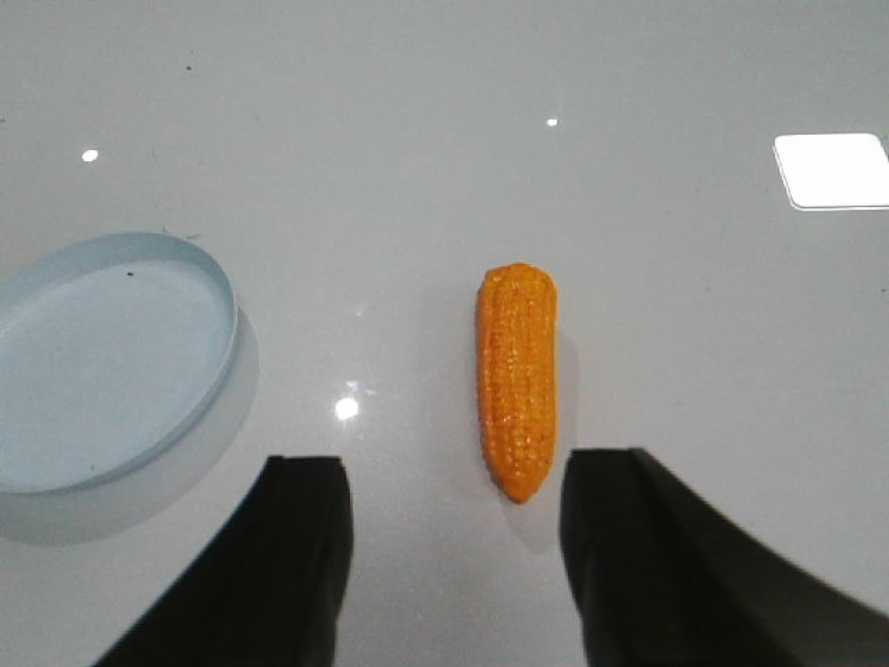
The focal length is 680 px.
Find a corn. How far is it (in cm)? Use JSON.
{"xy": [517, 295], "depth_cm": 37.6}
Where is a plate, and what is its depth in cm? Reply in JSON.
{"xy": [118, 325], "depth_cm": 43.9}
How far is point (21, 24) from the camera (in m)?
0.70
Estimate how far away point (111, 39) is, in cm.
66.0
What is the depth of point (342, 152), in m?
0.53
